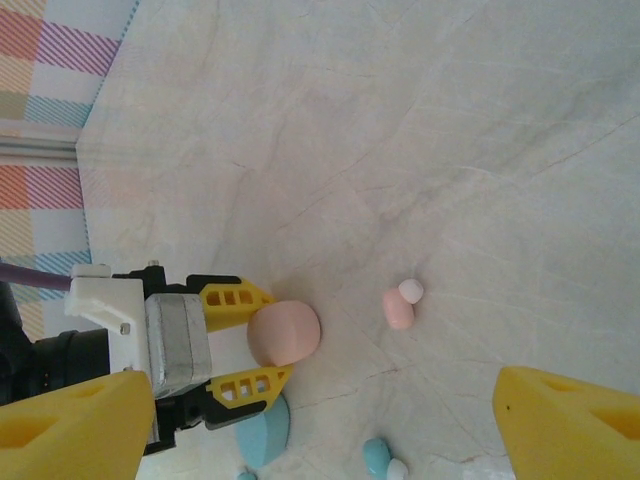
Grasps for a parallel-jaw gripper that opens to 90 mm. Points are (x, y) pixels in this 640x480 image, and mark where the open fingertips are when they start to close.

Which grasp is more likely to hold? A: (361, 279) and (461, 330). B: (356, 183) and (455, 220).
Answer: A

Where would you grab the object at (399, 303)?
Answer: [[378, 286], [438, 316]]

